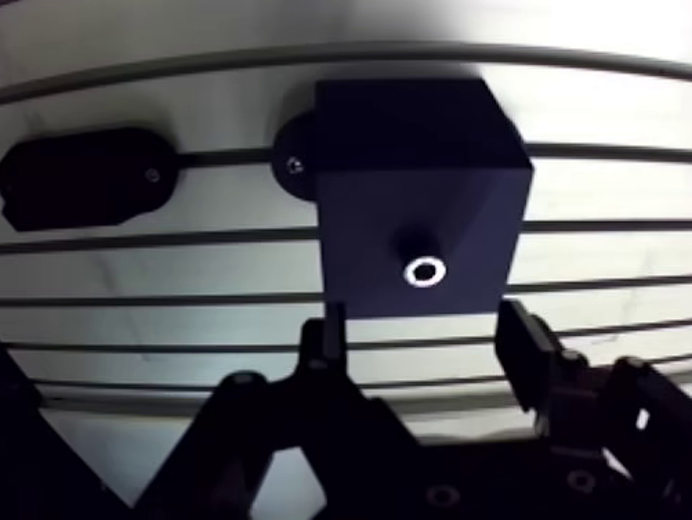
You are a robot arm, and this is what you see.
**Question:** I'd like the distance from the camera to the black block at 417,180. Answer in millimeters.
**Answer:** The depth is 172mm.

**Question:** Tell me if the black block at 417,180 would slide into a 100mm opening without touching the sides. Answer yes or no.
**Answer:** yes

